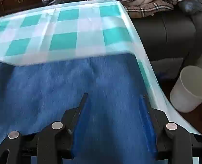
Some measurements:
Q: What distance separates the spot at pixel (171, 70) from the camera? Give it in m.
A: 0.783 m.
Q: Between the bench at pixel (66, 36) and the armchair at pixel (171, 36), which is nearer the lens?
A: The bench.
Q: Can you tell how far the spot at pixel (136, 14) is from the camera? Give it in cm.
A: 57.9 cm.
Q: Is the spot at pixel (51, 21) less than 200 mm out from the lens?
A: No.
